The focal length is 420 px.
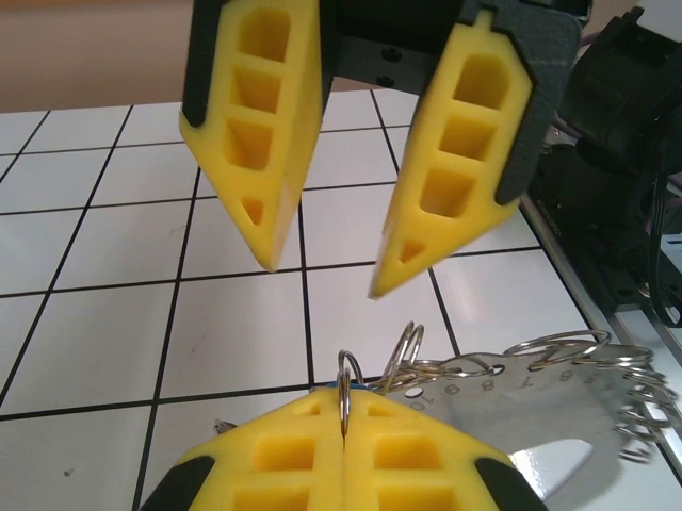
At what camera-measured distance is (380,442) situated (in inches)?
2.83

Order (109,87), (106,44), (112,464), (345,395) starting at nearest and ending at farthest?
(345,395) → (112,464) → (106,44) → (109,87)

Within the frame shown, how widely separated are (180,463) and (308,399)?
1.09 inches

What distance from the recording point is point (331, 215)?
0.38m

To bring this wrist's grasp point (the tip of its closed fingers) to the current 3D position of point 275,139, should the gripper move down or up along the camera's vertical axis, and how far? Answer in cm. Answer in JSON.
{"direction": "up", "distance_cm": 6.0}

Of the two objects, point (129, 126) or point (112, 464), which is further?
point (129, 126)

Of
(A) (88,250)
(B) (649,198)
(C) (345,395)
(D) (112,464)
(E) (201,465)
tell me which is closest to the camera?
(E) (201,465)

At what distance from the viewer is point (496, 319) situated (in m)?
0.30

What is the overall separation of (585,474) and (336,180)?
0.996 feet

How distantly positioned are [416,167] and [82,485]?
0.26m

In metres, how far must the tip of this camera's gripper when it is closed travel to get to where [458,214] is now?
0.05

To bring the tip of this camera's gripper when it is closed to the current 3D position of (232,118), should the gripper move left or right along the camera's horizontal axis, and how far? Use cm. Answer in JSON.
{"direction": "left", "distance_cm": 2.5}

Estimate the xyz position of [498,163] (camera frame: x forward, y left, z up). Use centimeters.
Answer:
(9.1, -3.5, 2.1)

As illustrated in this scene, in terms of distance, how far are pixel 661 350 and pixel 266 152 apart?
31.4cm

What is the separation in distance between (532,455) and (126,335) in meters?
0.28

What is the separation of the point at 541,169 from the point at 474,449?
15.92 inches

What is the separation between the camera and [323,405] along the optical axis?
0.08 meters

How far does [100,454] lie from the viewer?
0.25 m

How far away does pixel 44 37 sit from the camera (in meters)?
0.51

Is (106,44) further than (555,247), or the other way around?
(106,44)

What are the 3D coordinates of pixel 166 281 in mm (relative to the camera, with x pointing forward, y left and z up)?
(333, 136, -19)

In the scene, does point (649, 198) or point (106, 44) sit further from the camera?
point (106, 44)

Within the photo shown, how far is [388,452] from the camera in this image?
0.241ft

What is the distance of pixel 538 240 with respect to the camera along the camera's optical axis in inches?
14.18

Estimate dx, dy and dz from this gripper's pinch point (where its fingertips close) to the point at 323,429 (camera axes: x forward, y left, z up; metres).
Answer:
(-0.021, 0.004, 0.004)

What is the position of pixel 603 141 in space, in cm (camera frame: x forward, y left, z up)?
(28.2, -17.9, 7.9)

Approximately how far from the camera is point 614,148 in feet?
0.91
